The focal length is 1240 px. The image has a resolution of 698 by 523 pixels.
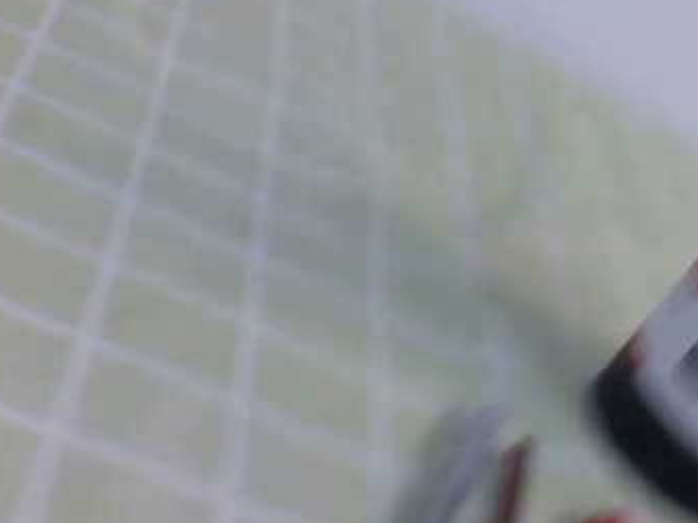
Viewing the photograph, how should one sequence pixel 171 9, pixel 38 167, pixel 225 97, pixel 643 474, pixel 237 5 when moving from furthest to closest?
pixel 237 5, pixel 171 9, pixel 225 97, pixel 643 474, pixel 38 167

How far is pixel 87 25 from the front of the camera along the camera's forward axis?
501mm

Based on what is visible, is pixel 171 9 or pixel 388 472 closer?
pixel 388 472

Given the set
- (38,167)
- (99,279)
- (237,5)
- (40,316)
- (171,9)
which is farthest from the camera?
(237,5)

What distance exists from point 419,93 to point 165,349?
30.5cm

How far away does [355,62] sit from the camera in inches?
24.38

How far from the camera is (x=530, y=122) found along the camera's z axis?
2.240 ft

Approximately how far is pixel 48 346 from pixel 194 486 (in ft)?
0.183

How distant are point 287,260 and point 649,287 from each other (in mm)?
220

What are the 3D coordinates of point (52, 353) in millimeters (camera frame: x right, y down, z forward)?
(-79, 25, 334)

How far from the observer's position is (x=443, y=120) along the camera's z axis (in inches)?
24.35

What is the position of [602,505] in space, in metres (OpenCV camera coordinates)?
(0.085, 0.082, 0.415)

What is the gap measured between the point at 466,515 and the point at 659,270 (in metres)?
0.269

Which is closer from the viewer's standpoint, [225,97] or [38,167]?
[38,167]

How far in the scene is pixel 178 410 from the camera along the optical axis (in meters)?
0.341

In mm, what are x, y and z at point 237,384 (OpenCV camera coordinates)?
(-33, 36, 364)

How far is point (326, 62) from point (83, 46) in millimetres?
147

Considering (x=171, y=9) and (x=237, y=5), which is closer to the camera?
(x=171, y=9)

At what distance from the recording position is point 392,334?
43.1 centimetres

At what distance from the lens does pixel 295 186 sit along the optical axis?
0.481 metres

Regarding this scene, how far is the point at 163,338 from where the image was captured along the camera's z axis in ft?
1.193

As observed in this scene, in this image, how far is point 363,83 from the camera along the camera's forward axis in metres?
0.603
